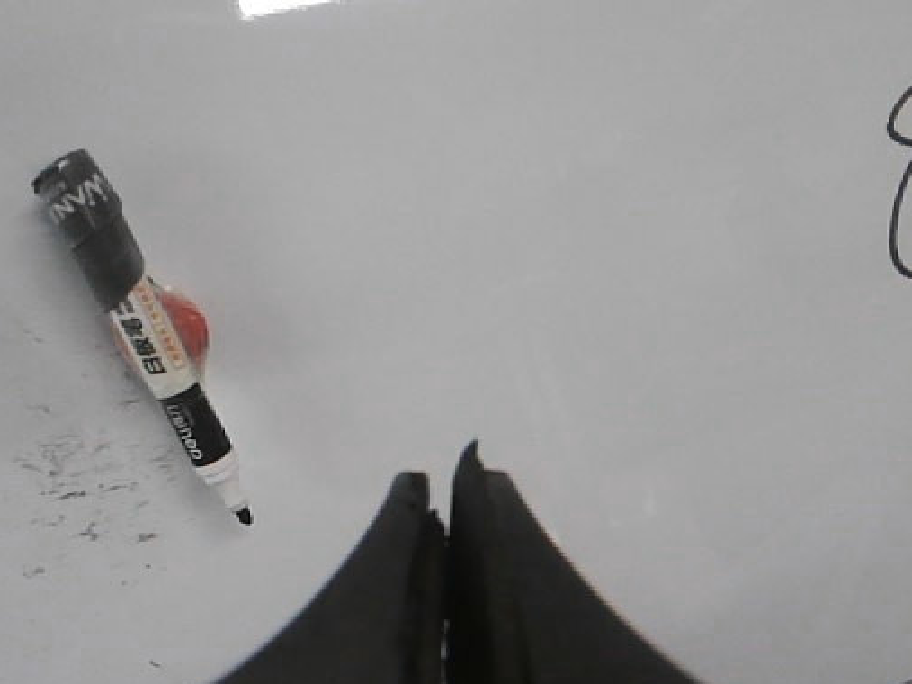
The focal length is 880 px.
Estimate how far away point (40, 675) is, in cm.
33.9
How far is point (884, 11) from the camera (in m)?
0.347
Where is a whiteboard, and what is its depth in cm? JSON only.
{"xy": [553, 207], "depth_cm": 33.5}
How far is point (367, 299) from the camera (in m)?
0.327
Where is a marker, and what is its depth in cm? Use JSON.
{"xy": [78, 193], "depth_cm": 26.4}
